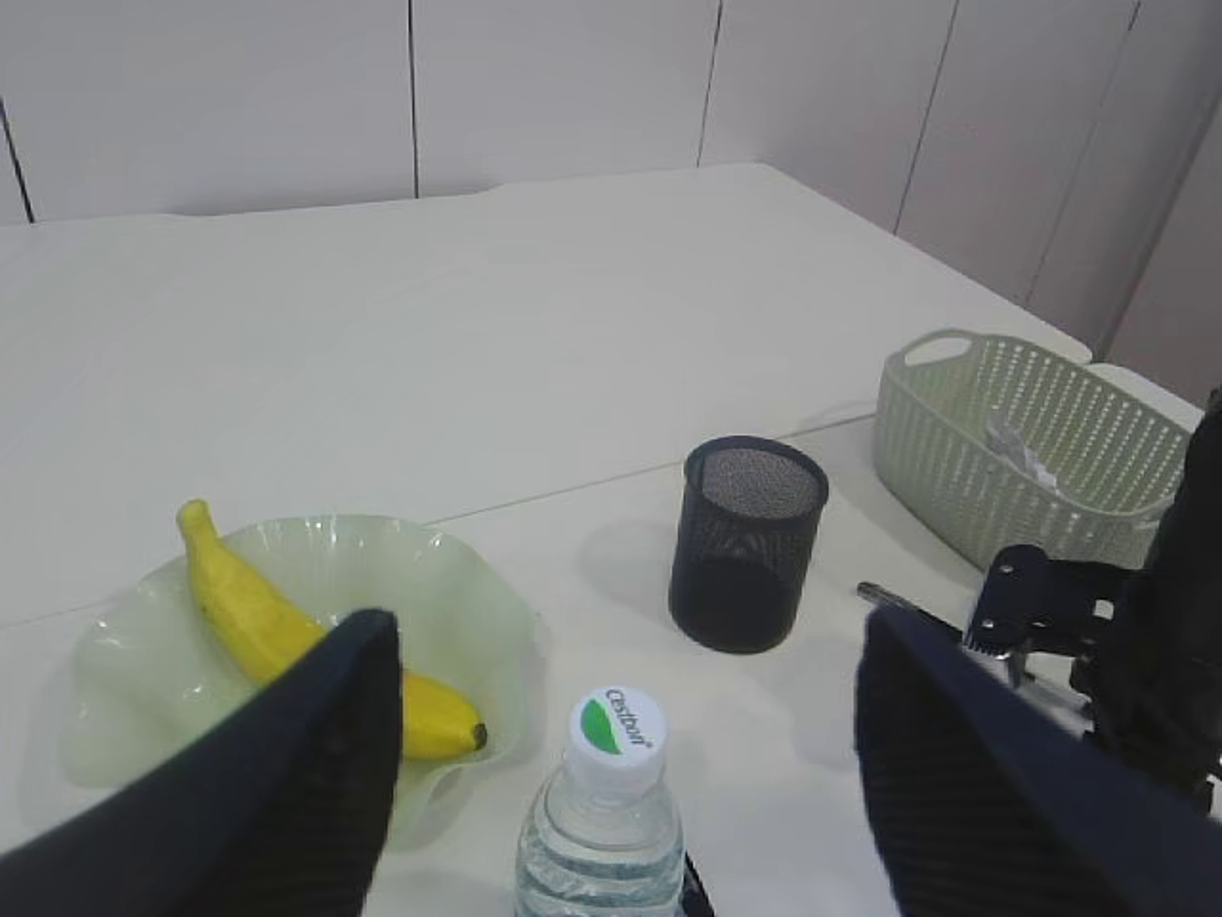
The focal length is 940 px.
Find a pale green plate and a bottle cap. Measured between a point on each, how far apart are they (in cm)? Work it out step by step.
Pale green plate: pixel (155, 677), depth ≈ 47.8 cm
Bottle cap: pixel (617, 726), depth ≈ 29.3 cm
Difference in the image plane ≈ 23.5 cm
Depth difference = 47.8 - 29.3 = 18.5 cm
Total distance = √(difference in the image plane² + depth difference²) = √(23.5² + 18.5²) = 29.9 cm
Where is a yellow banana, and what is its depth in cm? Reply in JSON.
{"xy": [256, 621], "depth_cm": 49.5}
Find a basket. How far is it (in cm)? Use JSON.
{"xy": [1114, 453], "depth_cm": 68.1}
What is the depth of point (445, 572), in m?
0.536
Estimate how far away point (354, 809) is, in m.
0.102
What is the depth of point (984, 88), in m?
1.430
